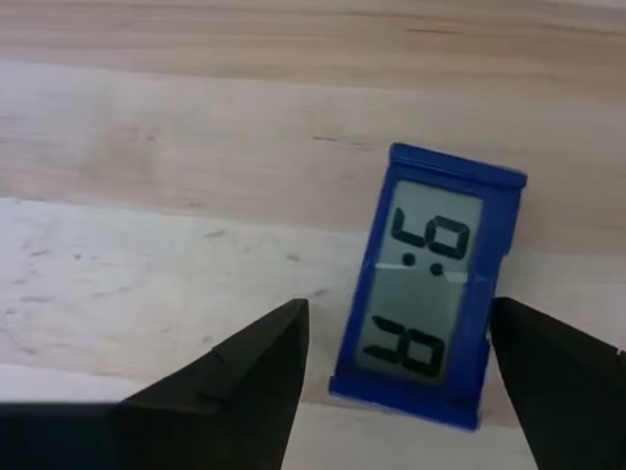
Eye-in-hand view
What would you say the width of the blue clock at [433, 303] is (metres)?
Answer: The blue clock at [433, 303]: about 0.031 m.
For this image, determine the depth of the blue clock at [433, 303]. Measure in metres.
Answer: 0.097 m.
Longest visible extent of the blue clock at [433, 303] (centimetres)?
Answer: That's around 5.9 cm.
